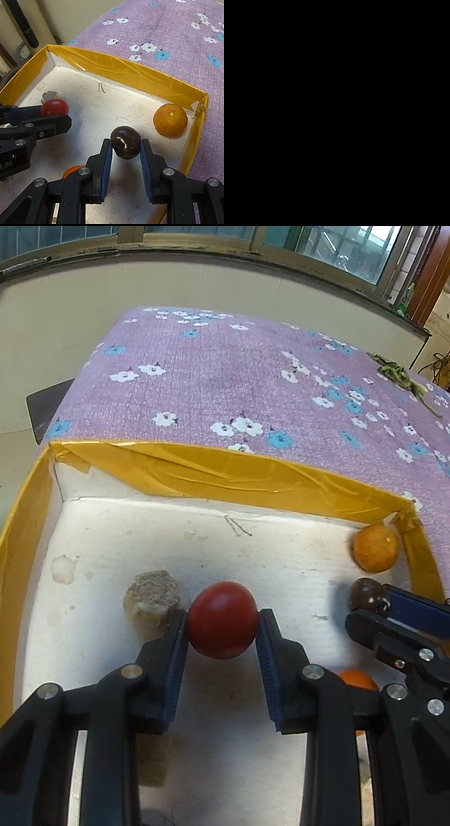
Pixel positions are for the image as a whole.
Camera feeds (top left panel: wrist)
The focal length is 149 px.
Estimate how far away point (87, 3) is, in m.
1.167
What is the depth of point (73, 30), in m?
1.557
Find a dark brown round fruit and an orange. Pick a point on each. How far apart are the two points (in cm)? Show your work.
Dark brown round fruit: pixel (125, 142), depth ≈ 11.0 cm
Orange: pixel (170, 120), depth ≈ 12.3 cm
Offset across the image ≈ 4.1 cm
Depth offset = 12.3 - 11.0 = 1.3 cm
Distance = √(offset across the image² + depth offset²) = √(4.1² + 1.3²) = 4.3 cm
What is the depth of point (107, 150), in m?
0.099
